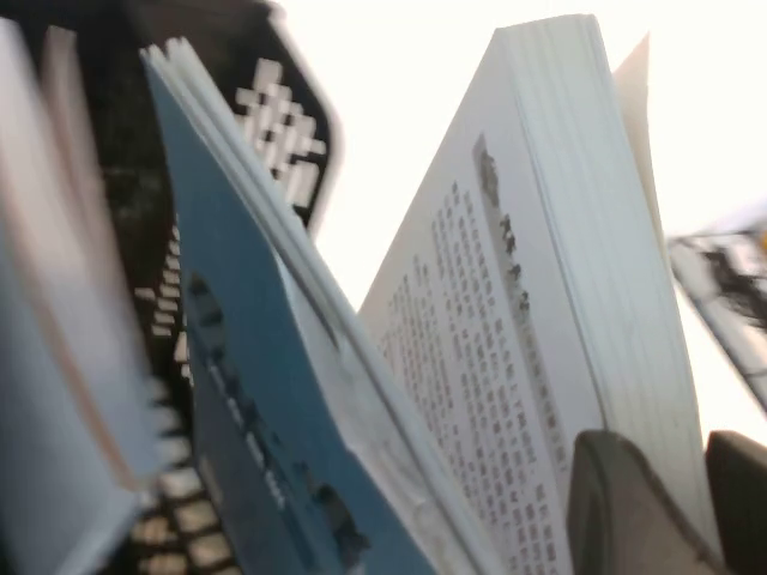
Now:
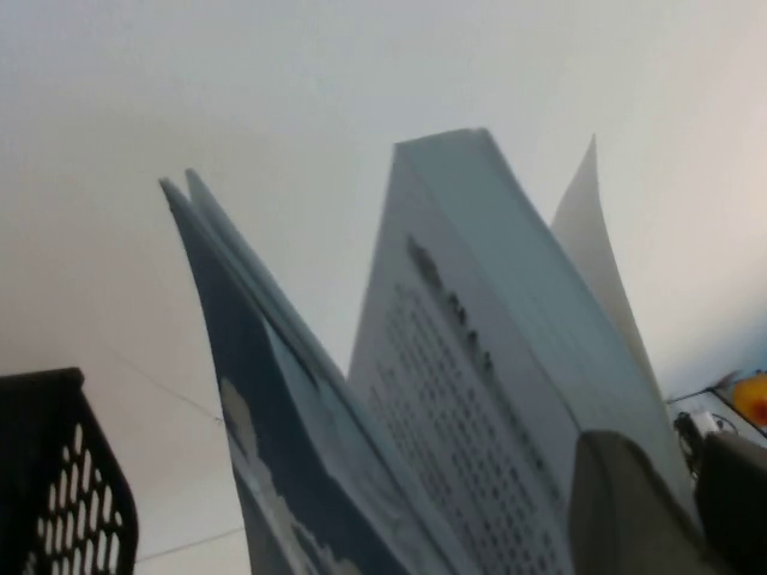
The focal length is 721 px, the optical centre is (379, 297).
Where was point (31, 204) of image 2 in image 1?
out of view
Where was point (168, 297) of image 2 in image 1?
out of view
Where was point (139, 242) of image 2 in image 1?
out of view
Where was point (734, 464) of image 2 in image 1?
on the gripper
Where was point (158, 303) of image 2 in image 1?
out of view
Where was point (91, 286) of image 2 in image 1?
out of view
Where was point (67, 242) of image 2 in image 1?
out of view
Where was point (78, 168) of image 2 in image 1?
out of view
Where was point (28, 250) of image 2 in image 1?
out of view
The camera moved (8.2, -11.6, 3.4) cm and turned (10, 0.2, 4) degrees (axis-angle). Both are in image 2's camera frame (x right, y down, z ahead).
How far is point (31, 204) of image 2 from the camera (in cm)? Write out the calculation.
In image 1: out of view, so can't triangulate
Depth ~ 30.5 cm
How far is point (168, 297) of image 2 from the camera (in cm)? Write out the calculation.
In image 1: out of view, so can't triangulate
Depth ~ 39.3 cm
